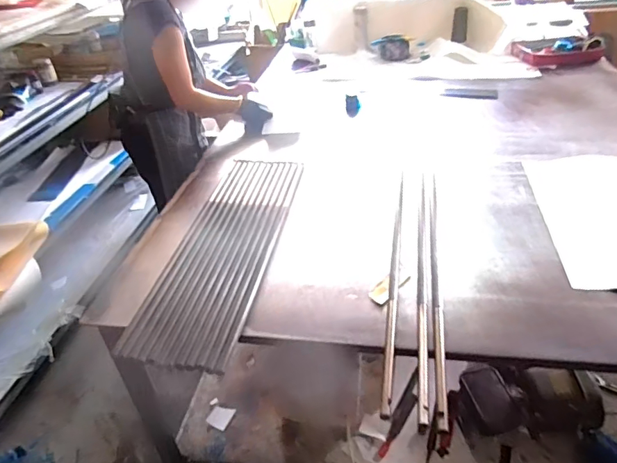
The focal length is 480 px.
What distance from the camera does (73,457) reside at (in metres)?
1.668

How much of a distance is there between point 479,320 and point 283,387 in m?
0.782

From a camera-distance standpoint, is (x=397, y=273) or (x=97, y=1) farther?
(x=97, y=1)

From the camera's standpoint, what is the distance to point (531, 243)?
1.110 meters

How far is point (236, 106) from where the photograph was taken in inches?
70.76

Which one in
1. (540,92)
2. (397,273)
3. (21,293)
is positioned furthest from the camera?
(540,92)

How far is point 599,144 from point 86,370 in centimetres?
203.6

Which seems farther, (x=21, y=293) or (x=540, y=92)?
(x=540, y=92)

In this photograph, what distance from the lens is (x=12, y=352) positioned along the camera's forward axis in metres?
1.855

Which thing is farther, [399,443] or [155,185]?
[155,185]

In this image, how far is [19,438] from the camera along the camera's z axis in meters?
1.718

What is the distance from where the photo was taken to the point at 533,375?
4.512 ft

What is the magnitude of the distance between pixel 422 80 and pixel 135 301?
1685 mm

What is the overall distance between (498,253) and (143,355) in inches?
30.93

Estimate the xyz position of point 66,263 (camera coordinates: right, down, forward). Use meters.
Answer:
(-1.130, 0.151, 2.230)

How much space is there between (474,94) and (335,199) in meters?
1.008

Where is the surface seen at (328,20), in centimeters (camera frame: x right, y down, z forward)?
(11.0, -113.1, 256.3)

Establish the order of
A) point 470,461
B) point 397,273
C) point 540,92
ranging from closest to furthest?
point 397,273 → point 470,461 → point 540,92

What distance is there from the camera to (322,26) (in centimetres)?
263.0

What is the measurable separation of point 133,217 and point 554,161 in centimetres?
210.2

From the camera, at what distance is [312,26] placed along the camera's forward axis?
257.9 cm

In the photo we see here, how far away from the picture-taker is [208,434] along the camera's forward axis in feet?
4.846

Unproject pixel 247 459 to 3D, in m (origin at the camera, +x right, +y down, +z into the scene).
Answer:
(-0.181, 0.681, 1.425)
